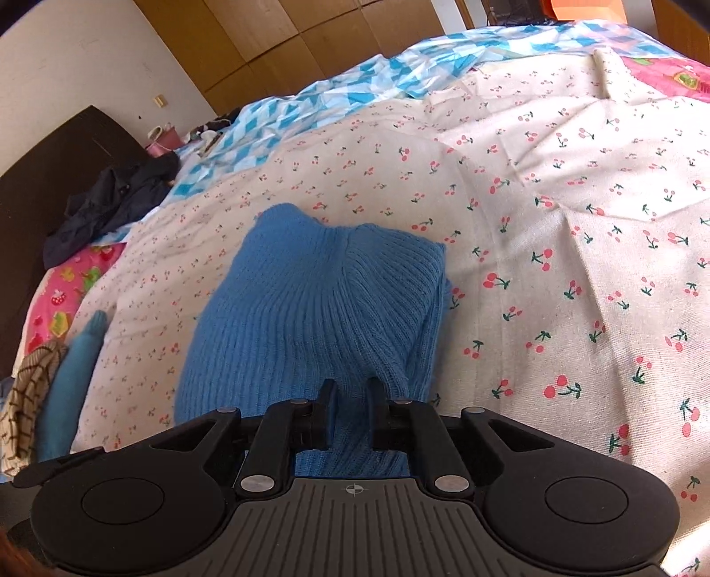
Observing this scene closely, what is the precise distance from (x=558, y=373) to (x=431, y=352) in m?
0.070

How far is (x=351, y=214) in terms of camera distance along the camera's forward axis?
310mm

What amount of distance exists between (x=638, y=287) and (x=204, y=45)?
2518mm

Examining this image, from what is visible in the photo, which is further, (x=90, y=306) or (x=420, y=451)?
(x=90, y=306)

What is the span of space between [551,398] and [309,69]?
2264 mm

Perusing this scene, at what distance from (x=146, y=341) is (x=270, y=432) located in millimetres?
377

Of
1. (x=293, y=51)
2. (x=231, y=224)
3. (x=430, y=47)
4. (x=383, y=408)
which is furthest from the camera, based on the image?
(x=293, y=51)

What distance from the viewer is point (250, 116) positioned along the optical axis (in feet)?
3.101

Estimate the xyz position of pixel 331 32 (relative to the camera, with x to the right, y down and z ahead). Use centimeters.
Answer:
(-15.2, -168.1, 151.3)

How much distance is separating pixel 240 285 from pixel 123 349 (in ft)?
0.948

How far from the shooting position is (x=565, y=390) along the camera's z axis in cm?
13.1

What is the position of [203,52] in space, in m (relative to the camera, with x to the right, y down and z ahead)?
(-1.030, -1.719, 1.563)

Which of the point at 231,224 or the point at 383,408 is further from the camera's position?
the point at 231,224

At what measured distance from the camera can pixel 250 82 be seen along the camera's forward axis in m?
1.781

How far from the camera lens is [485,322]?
0.605ft

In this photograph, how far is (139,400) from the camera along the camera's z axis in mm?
293

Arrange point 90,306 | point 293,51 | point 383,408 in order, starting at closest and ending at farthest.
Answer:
point 383,408
point 90,306
point 293,51

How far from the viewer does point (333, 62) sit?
167.7 centimetres

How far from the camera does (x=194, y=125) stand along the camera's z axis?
176.4cm

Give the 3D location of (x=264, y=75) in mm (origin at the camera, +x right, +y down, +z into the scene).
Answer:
(-604, -1532, 1742)

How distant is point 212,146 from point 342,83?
0.531 meters

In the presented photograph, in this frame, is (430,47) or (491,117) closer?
(491,117)

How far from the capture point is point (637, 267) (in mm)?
137
